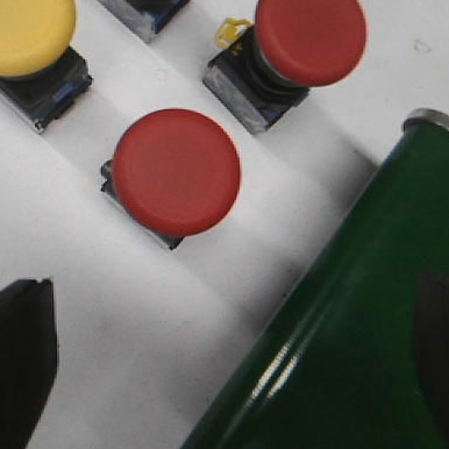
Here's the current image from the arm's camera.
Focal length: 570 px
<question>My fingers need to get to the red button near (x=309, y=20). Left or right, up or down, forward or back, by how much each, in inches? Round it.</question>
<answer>Right 1 inch, then up 2 inches, then forward 4 inches.</answer>
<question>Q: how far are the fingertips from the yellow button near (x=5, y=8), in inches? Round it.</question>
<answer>5 inches.</answer>
